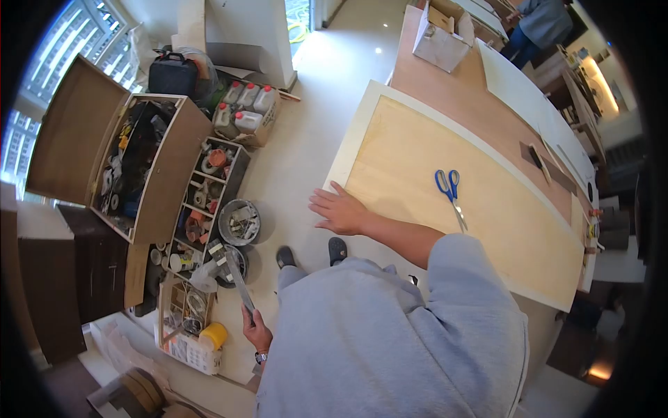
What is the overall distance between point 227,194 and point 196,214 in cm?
23.8

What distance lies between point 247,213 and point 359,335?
1139 mm

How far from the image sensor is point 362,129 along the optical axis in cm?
57.8

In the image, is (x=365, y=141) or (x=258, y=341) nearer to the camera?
(x=258, y=341)

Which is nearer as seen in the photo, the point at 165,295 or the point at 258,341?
the point at 258,341

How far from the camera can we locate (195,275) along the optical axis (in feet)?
3.11

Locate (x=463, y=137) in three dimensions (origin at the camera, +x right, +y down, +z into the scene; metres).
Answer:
(0.468, -0.249, 0.593)

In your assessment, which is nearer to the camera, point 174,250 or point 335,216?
point 335,216

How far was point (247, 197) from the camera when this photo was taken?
4.517 ft

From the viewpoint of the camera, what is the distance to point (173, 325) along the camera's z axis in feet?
3.60

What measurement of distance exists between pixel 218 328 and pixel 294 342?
1.30 m

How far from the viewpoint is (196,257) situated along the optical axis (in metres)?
1.13

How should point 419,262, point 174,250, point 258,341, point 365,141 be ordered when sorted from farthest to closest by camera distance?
point 174,250 > point 365,141 > point 258,341 > point 419,262

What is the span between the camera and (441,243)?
30.7 cm

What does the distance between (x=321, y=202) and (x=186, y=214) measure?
1043mm

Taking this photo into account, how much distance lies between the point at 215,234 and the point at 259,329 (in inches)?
32.03

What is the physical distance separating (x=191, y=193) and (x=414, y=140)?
1.25 metres

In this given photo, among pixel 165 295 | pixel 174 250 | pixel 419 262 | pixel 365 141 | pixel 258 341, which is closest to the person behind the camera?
pixel 419 262

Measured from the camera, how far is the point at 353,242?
1.29 meters

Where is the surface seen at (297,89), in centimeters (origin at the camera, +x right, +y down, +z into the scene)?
(-21.6, -92.3, 143.5)

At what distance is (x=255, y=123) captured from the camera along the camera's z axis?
1.16m

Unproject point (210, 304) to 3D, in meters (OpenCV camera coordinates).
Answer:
(-0.795, 0.638, 1.212)

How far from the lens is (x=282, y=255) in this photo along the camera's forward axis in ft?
4.17
